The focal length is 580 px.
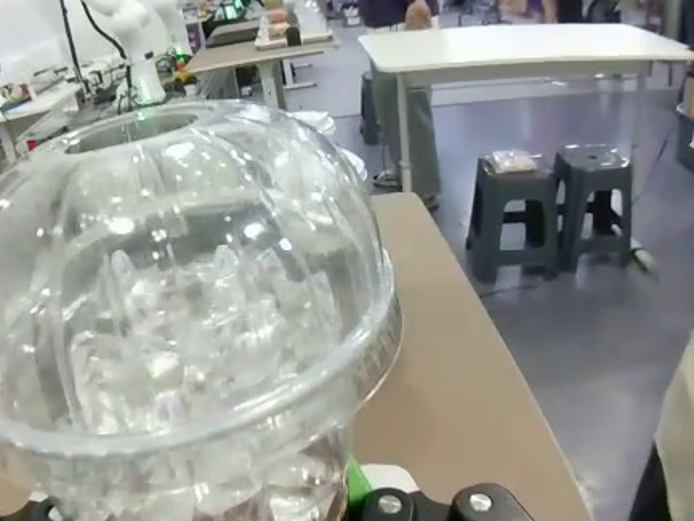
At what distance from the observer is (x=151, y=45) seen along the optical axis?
2142mm

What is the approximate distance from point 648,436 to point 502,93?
132.52 inches

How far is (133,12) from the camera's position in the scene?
1.988 m

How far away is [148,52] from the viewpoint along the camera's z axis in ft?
6.933

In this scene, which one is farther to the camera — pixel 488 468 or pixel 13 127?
pixel 13 127

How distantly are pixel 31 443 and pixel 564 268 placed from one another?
7.427ft

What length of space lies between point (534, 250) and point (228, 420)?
219.1 cm

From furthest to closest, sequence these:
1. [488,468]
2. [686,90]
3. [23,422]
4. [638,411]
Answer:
[686,90] > [638,411] > [488,468] > [23,422]

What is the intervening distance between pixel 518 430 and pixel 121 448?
1.441 feet

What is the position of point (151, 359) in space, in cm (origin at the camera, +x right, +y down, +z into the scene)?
(-2.9, 1.5, 8.1)

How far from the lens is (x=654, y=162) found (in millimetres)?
2940

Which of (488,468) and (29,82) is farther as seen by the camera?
(29,82)

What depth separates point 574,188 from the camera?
6.679 ft

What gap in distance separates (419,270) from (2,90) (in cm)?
205.2

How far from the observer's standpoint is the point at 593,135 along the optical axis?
3.384 meters

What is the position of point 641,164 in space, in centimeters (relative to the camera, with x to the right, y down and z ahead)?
(165.4, -52.3, 293.2)

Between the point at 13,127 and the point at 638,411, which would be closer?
the point at 638,411

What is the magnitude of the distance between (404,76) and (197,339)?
1.702m

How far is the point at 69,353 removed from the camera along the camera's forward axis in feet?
0.263

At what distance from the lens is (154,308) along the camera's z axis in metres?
0.084

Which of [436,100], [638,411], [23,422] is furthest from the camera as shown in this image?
[436,100]

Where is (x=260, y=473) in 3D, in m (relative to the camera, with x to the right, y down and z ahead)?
(-0.012, 0.032, 0.082)

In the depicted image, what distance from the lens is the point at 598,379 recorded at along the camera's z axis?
1659 millimetres
